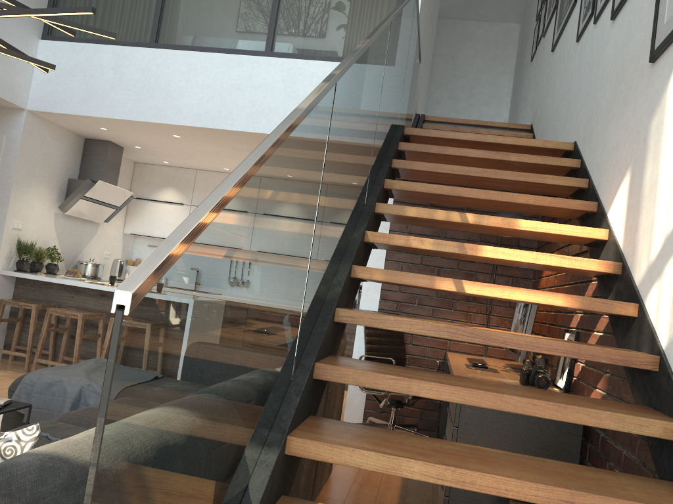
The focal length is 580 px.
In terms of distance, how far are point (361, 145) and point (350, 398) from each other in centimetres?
290

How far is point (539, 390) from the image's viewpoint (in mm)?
1958

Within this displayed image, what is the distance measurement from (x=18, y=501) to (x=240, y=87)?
4822 millimetres

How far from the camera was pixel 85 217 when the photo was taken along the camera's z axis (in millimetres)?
6600

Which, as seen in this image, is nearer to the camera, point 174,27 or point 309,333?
point 309,333

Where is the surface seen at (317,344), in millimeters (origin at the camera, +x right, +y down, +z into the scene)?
(-63, 301, 1901)

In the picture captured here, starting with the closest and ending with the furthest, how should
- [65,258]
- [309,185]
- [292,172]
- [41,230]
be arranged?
1. [292,172]
2. [309,185]
3. [41,230]
4. [65,258]

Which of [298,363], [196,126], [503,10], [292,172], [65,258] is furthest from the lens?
[503,10]

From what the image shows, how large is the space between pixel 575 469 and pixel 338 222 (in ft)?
3.67

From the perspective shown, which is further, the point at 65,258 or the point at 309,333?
the point at 65,258

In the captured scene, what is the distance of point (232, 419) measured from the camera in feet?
4.08

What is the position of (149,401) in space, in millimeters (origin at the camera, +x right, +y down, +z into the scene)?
(-272, 218, 848)

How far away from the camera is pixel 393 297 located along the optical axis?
486cm

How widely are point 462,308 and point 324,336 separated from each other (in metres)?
3.02

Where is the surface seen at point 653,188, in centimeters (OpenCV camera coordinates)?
(120, -24, 221)

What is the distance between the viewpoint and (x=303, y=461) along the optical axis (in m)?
2.53

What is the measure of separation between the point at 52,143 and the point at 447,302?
431cm

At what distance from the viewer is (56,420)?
2480mm

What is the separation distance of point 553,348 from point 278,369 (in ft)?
3.18

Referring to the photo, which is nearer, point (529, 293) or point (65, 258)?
point (529, 293)

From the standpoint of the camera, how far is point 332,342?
2142mm

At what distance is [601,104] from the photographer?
320 centimetres

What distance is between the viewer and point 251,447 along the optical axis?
55.6 inches
